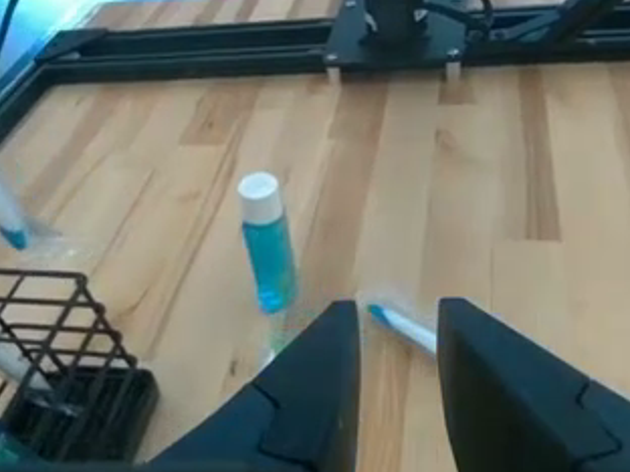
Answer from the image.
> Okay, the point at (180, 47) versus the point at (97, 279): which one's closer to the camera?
the point at (97, 279)
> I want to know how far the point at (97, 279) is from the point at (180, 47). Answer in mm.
around 302 mm
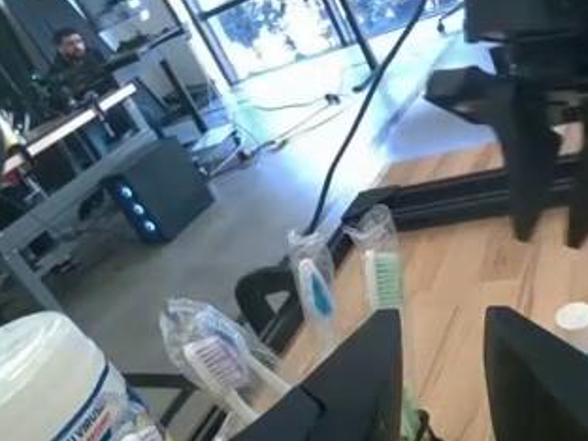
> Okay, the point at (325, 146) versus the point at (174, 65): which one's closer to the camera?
the point at (325, 146)
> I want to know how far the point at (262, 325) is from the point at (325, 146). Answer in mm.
around 3178 mm
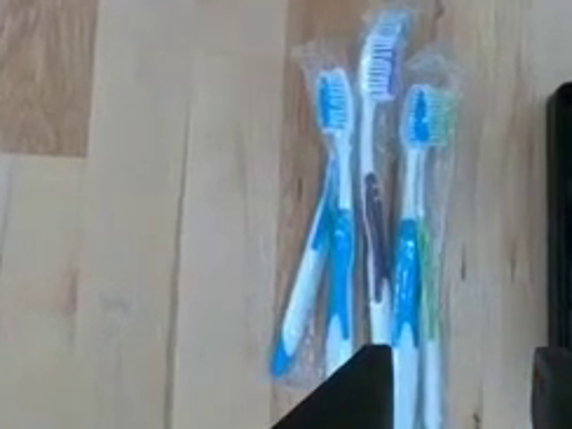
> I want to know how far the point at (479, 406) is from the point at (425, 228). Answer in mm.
around 93 mm
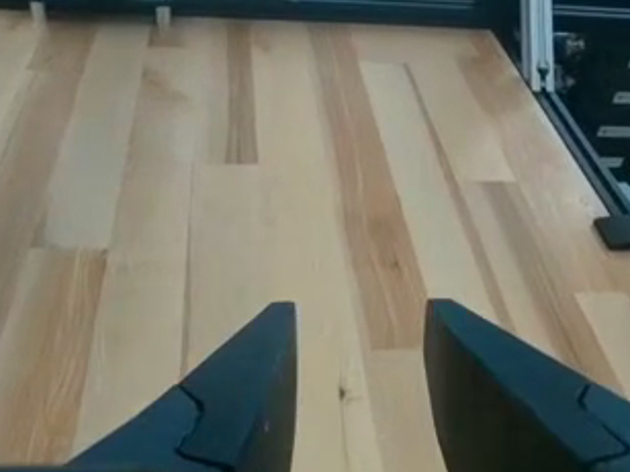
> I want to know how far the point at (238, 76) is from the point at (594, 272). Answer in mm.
around 297 mm
